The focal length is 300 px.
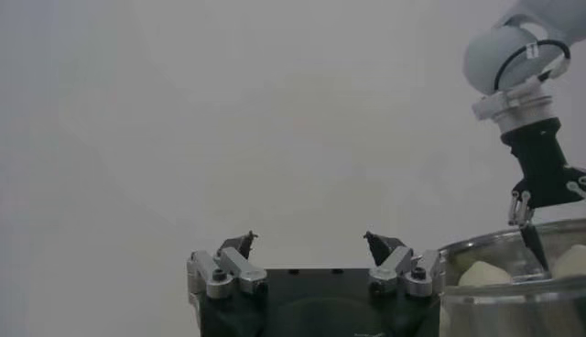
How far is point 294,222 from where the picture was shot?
2.090 feet

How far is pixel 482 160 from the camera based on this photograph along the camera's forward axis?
682 millimetres

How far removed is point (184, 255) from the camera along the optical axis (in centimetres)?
62.2

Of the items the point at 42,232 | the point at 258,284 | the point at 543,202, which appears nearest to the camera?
the point at 258,284

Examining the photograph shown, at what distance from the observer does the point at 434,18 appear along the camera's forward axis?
0.702m

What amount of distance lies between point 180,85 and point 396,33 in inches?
19.49

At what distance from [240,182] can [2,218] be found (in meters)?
0.488

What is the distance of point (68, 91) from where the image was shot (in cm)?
62.2

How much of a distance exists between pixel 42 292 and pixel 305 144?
62.0 cm

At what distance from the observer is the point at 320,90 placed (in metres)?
0.659

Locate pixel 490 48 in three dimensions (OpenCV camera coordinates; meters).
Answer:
(0.246, -0.153, 0.375)

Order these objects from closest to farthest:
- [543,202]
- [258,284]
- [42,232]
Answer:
[258,284] → [543,202] → [42,232]

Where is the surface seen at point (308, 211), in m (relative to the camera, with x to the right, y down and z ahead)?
(0.029, 0.089, 0.640)

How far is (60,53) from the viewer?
62.1 cm

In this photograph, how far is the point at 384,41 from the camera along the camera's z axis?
678 millimetres

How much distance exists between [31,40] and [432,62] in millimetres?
862

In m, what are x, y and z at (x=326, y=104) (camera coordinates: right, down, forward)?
(0.070, -0.141, 0.658)

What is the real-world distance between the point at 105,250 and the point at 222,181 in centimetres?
27.7

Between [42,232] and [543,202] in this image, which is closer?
[543,202]

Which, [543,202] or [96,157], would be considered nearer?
[543,202]

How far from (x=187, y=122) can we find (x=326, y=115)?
0.297m

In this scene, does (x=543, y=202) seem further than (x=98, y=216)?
No

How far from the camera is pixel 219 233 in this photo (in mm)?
629
